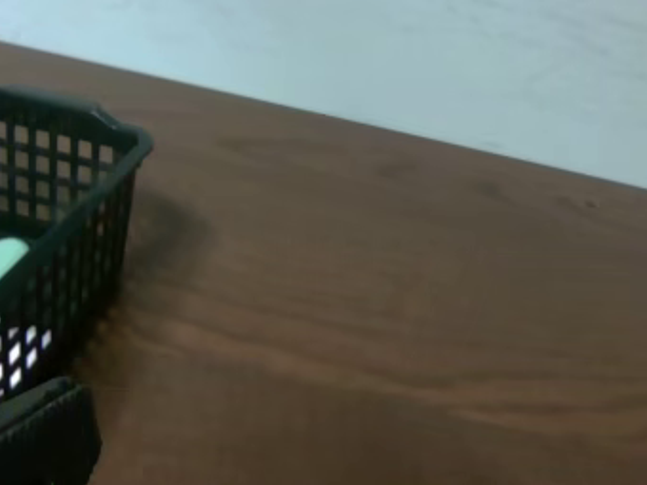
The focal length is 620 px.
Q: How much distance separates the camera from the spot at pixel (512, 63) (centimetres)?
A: Around 55.9 centimetres.
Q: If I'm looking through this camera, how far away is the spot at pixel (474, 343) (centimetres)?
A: Roughly 36.9 centimetres from the viewpoint.
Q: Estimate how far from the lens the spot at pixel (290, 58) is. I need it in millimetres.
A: It's 587 millimetres away.
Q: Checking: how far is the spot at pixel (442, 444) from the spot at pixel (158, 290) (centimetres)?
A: Around 18.0 centimetres, point to point.
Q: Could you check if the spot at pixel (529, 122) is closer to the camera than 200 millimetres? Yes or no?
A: No.
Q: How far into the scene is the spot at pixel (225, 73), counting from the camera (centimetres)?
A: That's 60.6 centimetres.
